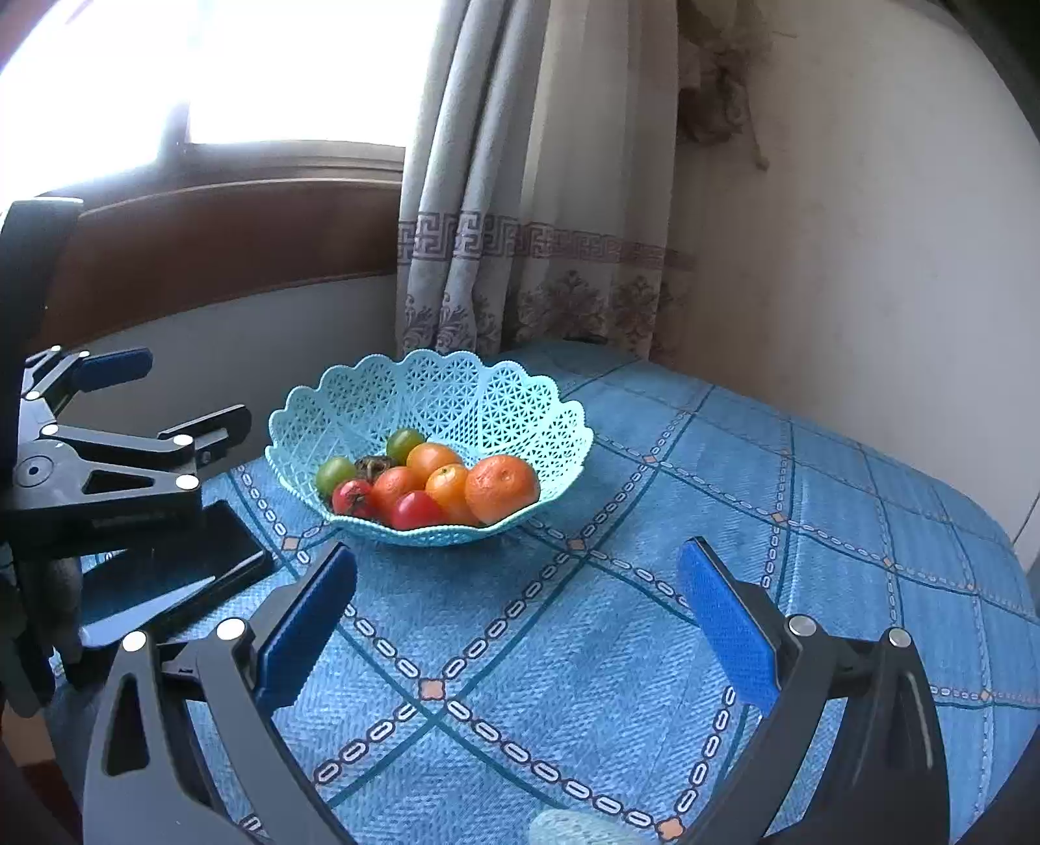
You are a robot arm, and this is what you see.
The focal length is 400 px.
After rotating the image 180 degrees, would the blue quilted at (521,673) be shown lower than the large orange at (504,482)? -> no
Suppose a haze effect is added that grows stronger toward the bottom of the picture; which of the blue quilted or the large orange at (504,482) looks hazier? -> the blue quilted
